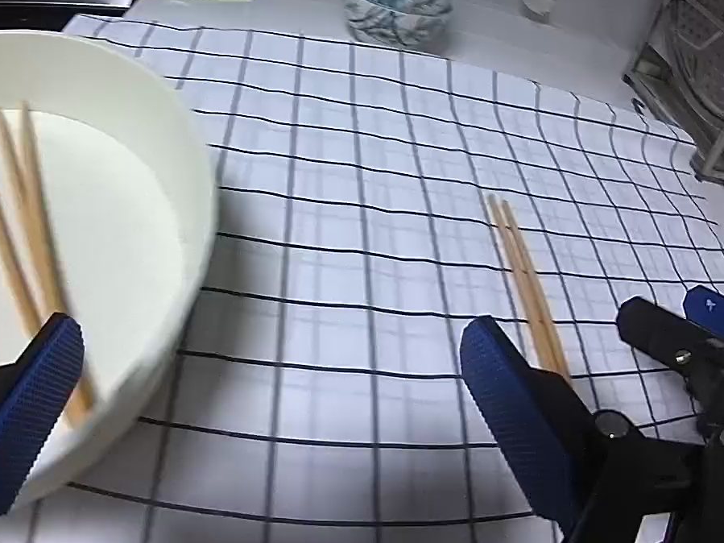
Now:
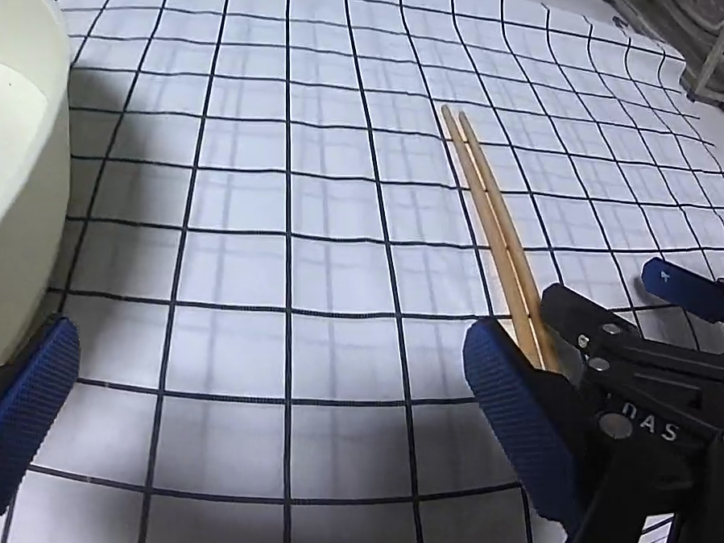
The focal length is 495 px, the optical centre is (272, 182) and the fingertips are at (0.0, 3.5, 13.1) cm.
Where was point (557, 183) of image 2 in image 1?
[581, 264]
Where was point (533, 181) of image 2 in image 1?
[562, 263]
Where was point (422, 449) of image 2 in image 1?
[477, 482]
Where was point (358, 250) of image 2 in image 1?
[424, 322]
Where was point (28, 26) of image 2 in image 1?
[131, 97]
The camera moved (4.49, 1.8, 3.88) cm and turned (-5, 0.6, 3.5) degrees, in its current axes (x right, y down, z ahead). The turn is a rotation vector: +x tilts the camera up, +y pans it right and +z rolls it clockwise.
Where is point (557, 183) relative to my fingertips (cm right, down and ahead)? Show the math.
Same point in image 1: (581, 264)
Lens distortion: too large to triangulate
Estimated depth: about 26.3 cm
Right of the camera: about 17.2 cm
Down from the camera: about 0.1 cm
From the fingertips = (right, down, depth) - fingertips = (17.2, 0.1, 26.3) - (0.0, 3.5, 13.1) = (17.2, -3.4, 13.2) cm
Between the fingers? no
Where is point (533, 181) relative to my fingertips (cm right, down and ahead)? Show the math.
Same point in image 1: (562, 263)
Lens distortion: too large to triangulate
Estimated depth: about 26.2 cm
Right of the camera: about 15.3 cm
Down from the camera: about 0.0 cm
From the fingertips = (right, down, depth) - fingertips = (15.3, 0.0, 26.2) - (0.0, 3.5, 13.1) = (15.3, -3.5, 13.1) cm
Between the fingers? no
